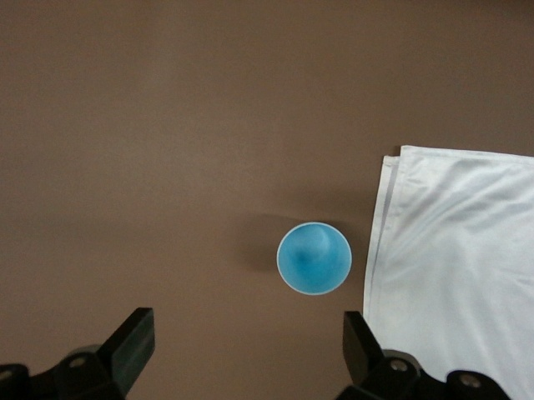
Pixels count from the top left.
Work out how far the cloth is from the camera's viewpoint. Use mm. Leave out the unit. 410
Before I pick it up, is the blue cup wider than 40 mm? Return a boolean. true
distance from the blue cup @ 314,257 to the cloth @ 449,291, in mm? Leave out the unit. 178
